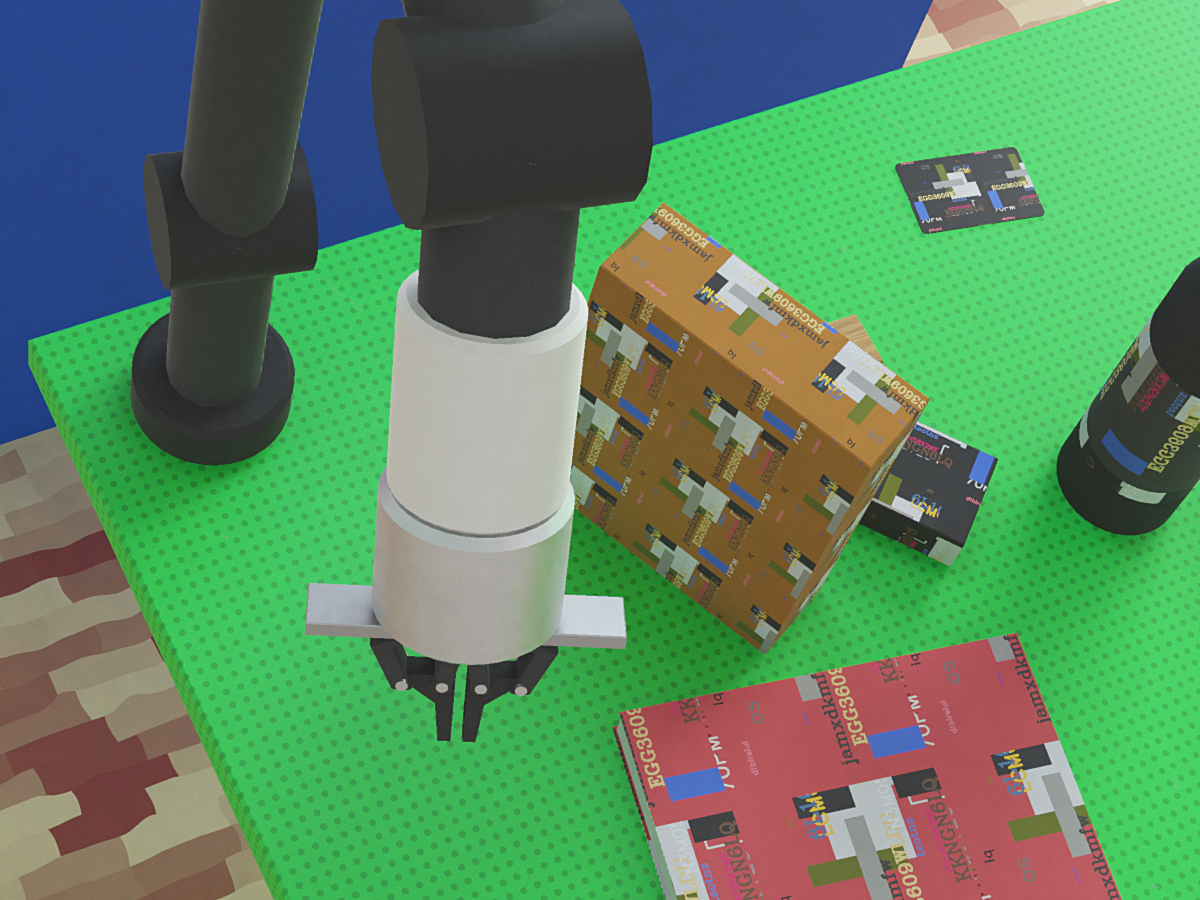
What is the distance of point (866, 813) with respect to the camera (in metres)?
1.342

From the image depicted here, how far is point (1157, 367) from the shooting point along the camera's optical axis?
1.365 meters

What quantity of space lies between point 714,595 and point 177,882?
0.731m

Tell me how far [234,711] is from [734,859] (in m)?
0.273

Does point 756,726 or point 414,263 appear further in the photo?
point 414,263

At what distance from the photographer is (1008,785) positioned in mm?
1366

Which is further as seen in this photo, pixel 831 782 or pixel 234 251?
pixel 831 782

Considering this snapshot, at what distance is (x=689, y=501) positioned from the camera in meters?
1.343

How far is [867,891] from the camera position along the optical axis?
1320mm

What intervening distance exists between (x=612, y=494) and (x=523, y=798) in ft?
0.575

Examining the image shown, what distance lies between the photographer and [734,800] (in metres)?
1.332

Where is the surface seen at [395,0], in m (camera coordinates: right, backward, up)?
(-0.149, -1.837, 0.327)

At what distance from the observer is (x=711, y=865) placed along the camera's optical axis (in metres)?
1.311

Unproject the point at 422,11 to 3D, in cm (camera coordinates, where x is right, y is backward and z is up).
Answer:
(-5.6, -79.5, 13.8)

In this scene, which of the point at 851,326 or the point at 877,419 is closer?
the point at 877,419

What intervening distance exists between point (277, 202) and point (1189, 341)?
483 millimetres

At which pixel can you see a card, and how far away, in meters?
[969, 190], 1.591 meters

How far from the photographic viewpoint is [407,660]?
0.945 m
